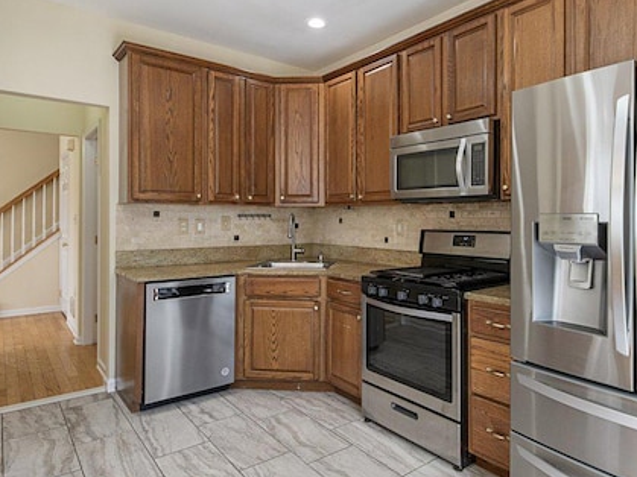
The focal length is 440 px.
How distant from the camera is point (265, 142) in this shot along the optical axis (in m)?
3.78

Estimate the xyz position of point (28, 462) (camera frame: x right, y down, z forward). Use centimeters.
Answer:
(-152, 118, 253)

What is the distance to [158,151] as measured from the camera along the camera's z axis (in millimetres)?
3313

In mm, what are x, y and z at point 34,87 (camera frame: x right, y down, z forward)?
(-1894, -1023, 3105)

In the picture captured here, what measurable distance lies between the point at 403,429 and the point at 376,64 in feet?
8.11

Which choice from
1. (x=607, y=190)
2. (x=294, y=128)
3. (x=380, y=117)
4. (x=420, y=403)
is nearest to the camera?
(x=607, y=190)

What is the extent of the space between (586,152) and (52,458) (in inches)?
118

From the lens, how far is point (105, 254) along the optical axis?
3530mm

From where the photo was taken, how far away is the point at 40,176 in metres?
7.00

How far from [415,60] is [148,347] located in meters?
2.61

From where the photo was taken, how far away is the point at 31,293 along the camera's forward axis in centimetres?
631

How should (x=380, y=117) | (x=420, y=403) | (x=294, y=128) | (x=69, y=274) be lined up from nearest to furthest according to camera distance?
(x=420, y=403)
(x=380, y=117)
(x=294, y=128)
(x=69, y=274)

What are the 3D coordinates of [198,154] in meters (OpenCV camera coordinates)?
(-0.91, -0.65, 3.46)

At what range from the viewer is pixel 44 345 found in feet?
15.5

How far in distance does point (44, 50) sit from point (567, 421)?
12.2 feet

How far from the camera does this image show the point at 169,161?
335 centimetres

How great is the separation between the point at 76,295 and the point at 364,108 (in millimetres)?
3660

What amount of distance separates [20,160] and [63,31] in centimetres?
453

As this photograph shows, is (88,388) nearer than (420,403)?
No

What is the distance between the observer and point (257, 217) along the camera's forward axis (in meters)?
4.18

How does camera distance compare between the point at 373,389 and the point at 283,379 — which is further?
the point at 283,379

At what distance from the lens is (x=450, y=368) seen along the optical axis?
230cm

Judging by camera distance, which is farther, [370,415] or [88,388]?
[88,388]
